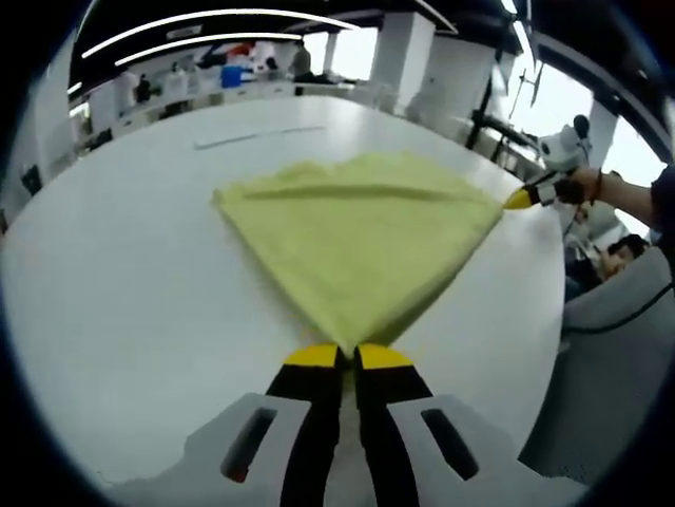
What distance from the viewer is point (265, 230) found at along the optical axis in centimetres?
18.7

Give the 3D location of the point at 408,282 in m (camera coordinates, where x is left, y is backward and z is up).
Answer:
(-0.047, -0.161, -0.025)

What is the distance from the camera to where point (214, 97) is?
177.1cm

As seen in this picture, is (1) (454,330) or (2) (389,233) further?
(2) (389,233)

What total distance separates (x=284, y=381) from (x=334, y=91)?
3.265m

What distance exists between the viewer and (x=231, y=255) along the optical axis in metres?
0.166

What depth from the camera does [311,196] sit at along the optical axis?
0.761ft

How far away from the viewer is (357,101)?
2.202m

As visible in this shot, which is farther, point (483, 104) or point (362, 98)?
point (362, 98)

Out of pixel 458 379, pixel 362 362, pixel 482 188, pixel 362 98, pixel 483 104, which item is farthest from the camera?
pixel 362 98

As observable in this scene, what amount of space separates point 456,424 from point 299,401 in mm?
51

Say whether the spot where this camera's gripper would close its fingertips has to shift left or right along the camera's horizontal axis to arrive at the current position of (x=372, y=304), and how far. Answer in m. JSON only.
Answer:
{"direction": "right", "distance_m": 0.020}

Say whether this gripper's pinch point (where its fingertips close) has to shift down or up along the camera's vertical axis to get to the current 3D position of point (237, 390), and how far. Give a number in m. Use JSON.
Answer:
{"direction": "down", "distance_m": 0.029}

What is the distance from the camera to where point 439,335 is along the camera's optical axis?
0.463ft

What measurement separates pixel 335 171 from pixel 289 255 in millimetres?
164

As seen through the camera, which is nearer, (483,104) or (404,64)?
(483,104)

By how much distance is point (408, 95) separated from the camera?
3.540 metres

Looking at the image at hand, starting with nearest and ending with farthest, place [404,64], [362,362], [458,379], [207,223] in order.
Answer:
[362,362]
[458,379]
[207,223]
[404,64]

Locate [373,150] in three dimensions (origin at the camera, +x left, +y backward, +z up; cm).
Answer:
(-5.3, -39.4, 18.5)

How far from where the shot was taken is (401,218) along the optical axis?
0.227 meters

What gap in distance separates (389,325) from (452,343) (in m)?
0.052

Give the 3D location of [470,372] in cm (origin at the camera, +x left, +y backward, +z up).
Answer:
(-8.7, -12.0, -8.6)

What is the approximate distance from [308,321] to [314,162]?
243 millimetres

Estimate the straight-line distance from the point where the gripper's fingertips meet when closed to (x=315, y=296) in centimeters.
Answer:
3.0

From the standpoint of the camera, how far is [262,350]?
11.7 cm

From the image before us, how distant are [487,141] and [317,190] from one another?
2039 mm

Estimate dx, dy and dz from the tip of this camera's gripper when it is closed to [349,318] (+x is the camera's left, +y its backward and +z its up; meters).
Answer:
(-0.005, -0.005, 0.009)
